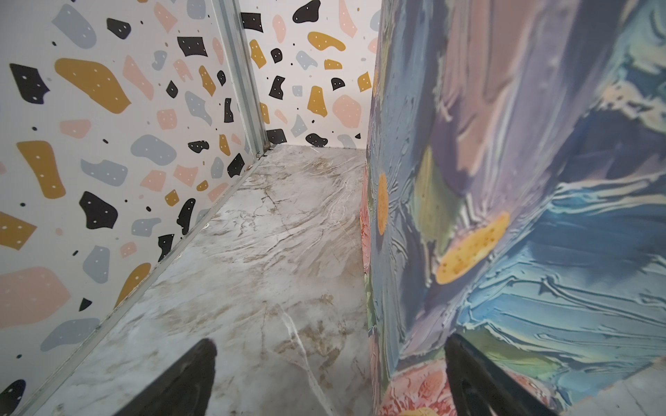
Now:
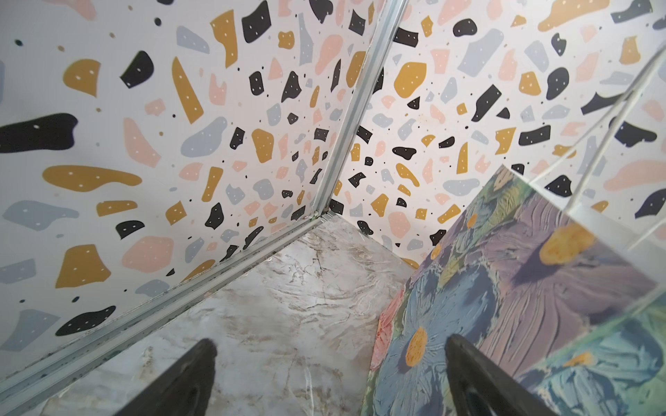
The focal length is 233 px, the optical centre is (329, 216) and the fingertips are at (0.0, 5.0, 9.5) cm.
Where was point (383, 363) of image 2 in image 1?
[370, 256]
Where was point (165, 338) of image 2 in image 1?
[81, 382]
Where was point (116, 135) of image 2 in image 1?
out of view
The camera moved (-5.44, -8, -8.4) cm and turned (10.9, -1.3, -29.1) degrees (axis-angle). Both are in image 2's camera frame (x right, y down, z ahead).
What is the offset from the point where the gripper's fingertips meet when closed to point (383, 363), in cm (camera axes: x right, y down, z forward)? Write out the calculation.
Match in image 1: (370, 256)
Lens distortion: small
Corrected for the turn = (370, 256) rotated by (-10.9, 1.3, 29.1) degrees = (340, 320)
Parallax in x = 340 − 383 = -43 px
Pixels from centre = 340 − 329 = 11 px
Depth = (focal length × move right − pixels from centre × move ahead) ÷ parallax = (233 × (-5.44) − 11 × (-8.4)) ÷ (-43) = (-1267.52 − (-92.4)) ÷ (-43) = -1175.12 ÷ (-43) = 27.3 cm
Right of the camera ≈ 6.4 cm
Down from the camera ≈ 16.0 cm
Offset = (right, down, depth) − fingertips = (6.4, 16.0, 27.3) − (0.0, 5.0, 9.5) = (6.4, 11.0, 17.8) cm
Would closing now pinch that exact spot? no
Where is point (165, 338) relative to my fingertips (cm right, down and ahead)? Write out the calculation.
Match in image 1: (81, 382)
Lens distortion: small
Corrected for the turn = (81, 382) rotated by (-10.9, 1.3, 29.1) degrees = (3, 287)
Parallax in x = 3 − 165 = -162 px
Pixels from centre = 3 − 329 = -326 px
Depth = (focal length × move right − pixels from centre × move ahead) ÷ parallax = (233 × (-5.44) − (-326) × (-8.4)) ÷ (-162) = (-1267.52 − 2738.4) ÷ (-162) = -4005.92 ÷ (-162) = 24.7 cm
Right of the camera ≈ -17.4 cm
Down from the camera ≈ 12.1 cm
Offset = (right, down, depth) − fingertips = (-17.4, 12.1, 24.7) − (0.0, 5.0, 9.5) = (-17.4, 7.1, 15.2) cm
Would closing now pinch that exact spot? no
